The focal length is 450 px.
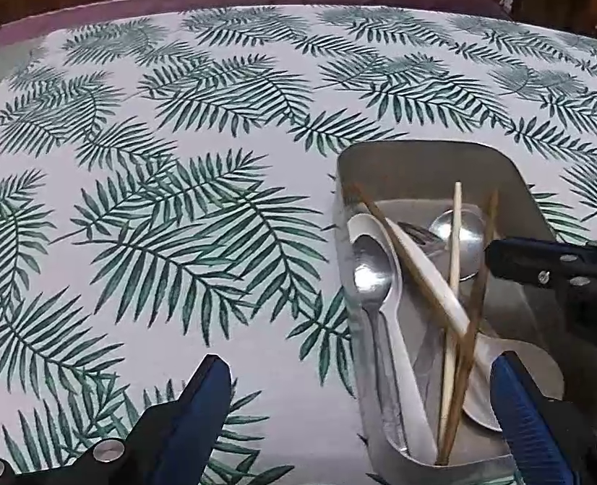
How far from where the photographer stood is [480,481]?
0.598 feet

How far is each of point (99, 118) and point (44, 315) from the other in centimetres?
24.8

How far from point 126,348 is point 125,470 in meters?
0.187

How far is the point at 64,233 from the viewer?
314mm

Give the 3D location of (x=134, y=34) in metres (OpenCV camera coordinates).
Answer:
(-0.260, -0.314, 0.597)

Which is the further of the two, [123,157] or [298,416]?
[123,157]

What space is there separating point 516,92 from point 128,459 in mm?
529

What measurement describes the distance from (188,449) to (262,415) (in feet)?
0.446

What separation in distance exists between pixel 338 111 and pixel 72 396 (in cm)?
33.6

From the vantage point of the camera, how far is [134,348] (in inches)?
9.81

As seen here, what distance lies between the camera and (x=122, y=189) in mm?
347

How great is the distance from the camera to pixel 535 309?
0.251 m

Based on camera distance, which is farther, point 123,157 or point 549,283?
point 123,157

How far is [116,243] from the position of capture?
1.005 ft

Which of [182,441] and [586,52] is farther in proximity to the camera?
[586,52]

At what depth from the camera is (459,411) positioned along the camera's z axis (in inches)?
8.00

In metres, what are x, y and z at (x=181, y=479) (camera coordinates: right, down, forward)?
(-0.027, 0.051, 0.085)

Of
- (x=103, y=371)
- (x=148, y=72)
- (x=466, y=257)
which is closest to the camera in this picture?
(x=103, y=371)

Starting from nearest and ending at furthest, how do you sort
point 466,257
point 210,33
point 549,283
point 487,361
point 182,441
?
point 182,441
point 549,283
point 487,361
point 466,257
point 210,33

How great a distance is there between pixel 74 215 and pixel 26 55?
1.601 feet

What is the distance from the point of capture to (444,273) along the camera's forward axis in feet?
0.870

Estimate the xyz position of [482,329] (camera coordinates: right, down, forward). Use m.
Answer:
(0.107, 0.052, 0.242)

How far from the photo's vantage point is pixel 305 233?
308 millimetres
